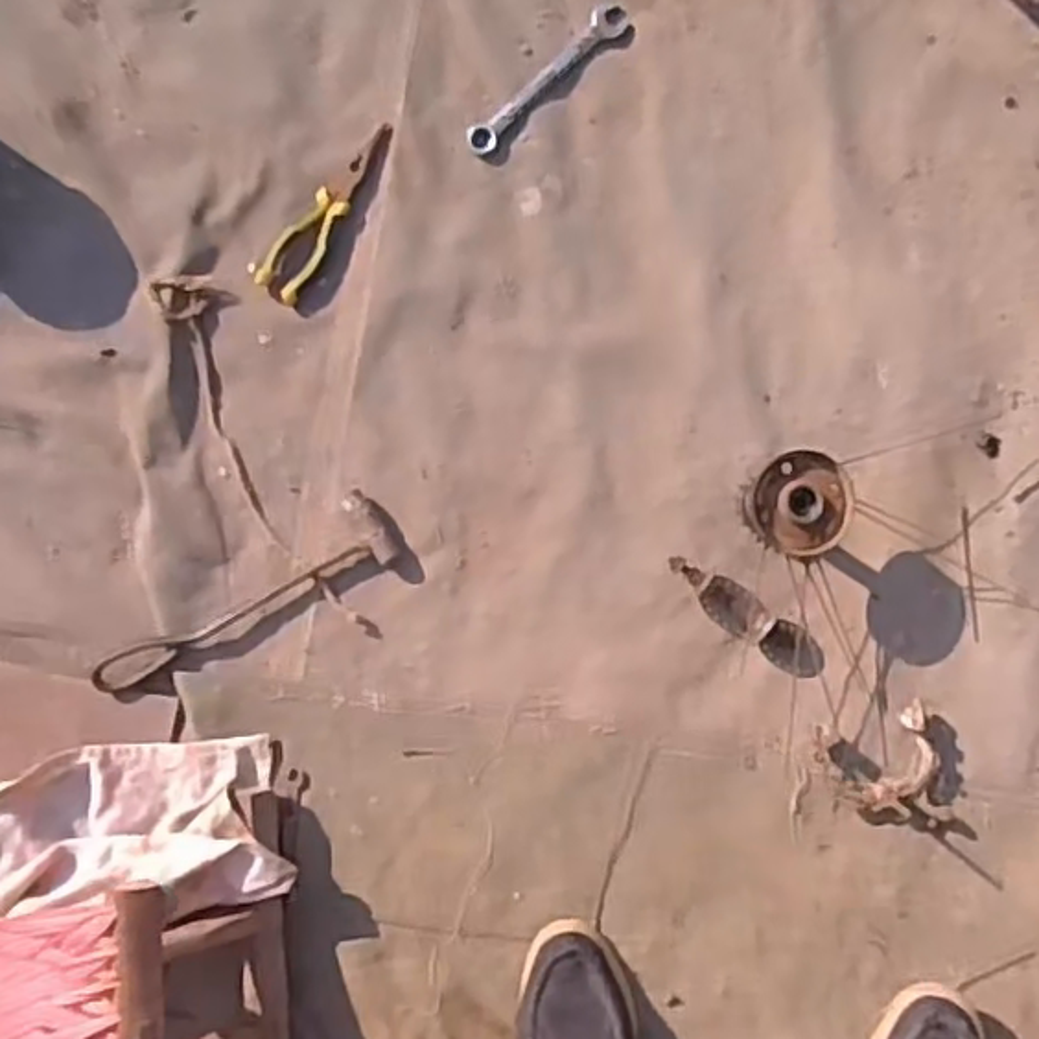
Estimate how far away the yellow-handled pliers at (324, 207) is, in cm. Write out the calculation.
Opposite edges: (384, 123), (270, 297)
Real size across the line of sight ≈ 19.7 cm
Size in the image = √((384 - 270)² + (297 - 123)²) = 208 px
Focal length ≈ 1070 px
Depth = focal length · real size / size in the image = 1070 · 19.7 / 208 = 101.3 cm
